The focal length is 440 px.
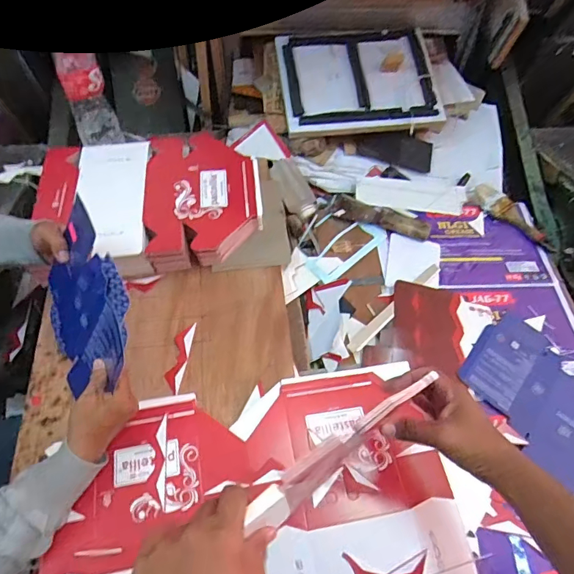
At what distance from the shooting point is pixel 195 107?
3.420 feet

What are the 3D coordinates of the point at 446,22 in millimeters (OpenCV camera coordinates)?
(377, -623, 1044)

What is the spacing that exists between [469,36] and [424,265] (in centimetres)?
65.8

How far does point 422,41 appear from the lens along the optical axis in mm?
1060

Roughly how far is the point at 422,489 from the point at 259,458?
0.229 metres

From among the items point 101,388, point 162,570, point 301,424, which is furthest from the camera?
point 301,424

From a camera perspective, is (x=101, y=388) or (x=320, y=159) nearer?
(x=101, y=388)

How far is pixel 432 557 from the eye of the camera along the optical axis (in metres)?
0.570

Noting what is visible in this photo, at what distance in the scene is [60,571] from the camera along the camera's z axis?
0.554 meters

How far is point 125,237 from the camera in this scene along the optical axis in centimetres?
73.0

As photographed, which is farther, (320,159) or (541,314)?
(320,159)

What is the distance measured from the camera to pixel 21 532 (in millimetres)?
520

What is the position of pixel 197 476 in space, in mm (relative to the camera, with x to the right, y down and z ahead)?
(-122, 258, 603)

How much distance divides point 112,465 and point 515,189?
1.041m

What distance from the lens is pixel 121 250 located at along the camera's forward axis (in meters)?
0.716

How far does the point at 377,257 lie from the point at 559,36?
31.62 inches

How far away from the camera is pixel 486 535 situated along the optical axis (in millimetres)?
603

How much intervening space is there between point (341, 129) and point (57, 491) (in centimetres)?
82.0

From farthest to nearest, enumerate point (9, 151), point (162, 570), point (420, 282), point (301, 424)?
point (9, 151)
point (420, 282)
point (301, 424)
point (162, 570)

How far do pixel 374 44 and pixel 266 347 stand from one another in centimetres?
76.7

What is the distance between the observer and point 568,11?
1037 millimetres

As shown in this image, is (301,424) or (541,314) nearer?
(301,424)

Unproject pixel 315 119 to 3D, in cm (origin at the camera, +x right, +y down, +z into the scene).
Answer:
(6.1, -36.0, 95.6)
